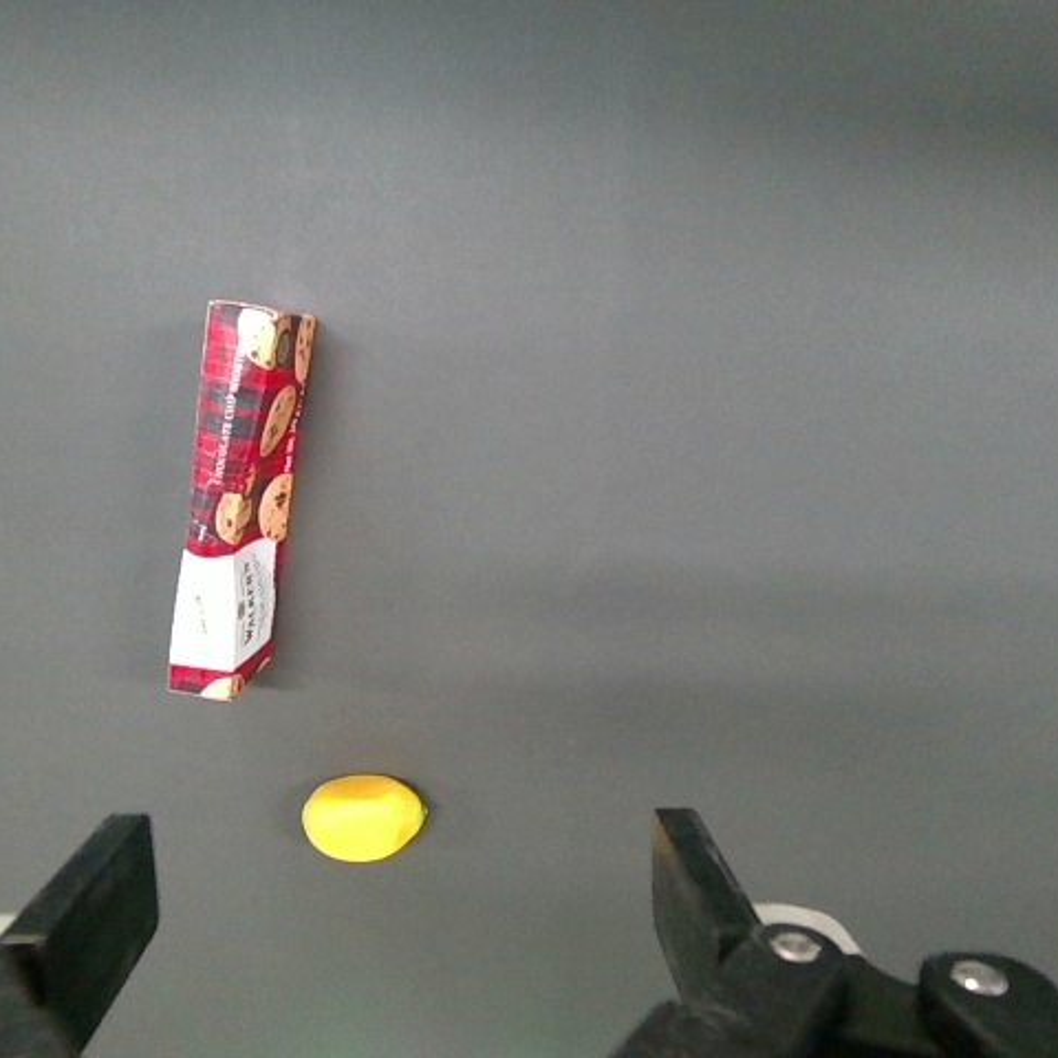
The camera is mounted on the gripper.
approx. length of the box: 0.229 metres
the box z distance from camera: 0.471 metres
